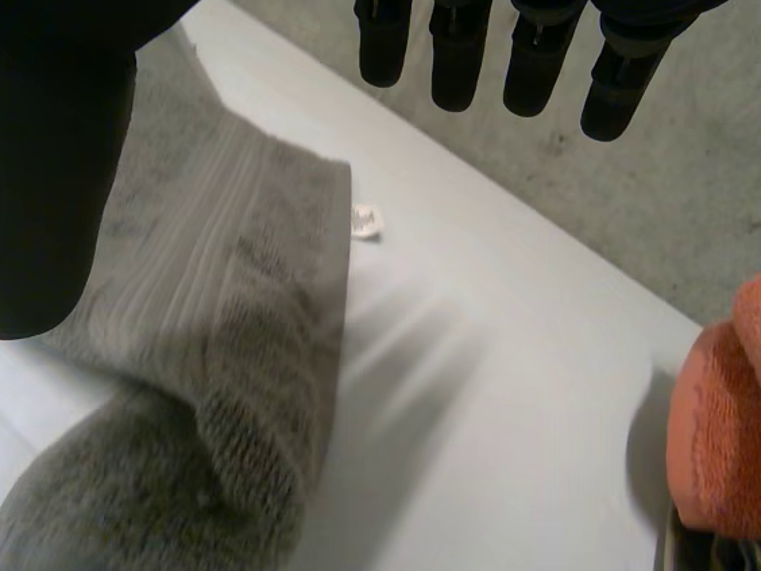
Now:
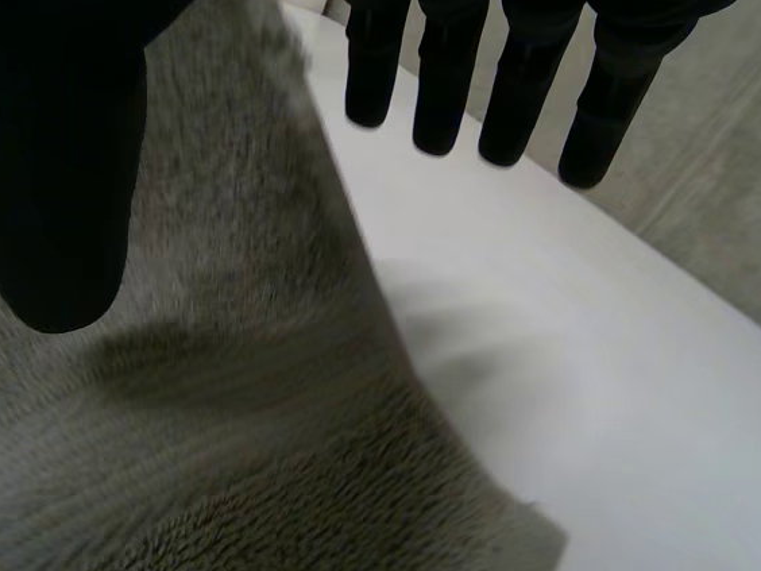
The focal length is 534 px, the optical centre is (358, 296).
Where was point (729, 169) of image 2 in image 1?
[429, 39]
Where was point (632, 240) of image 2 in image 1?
[369, 104]
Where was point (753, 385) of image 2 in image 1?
[435, 192]
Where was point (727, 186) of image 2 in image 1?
[430, 53]
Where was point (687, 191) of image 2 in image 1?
[405, 59]
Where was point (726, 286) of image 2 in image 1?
[439, 133]
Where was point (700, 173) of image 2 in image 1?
[412, 44]
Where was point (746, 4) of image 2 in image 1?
out of view
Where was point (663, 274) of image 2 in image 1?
[389, 127]
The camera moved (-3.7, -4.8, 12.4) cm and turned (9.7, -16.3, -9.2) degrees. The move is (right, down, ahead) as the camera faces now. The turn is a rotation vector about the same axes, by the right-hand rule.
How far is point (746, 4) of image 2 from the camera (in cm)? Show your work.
In image 1: out of view, so can't triangulate
Depth by eye ≈ 43.0 cm
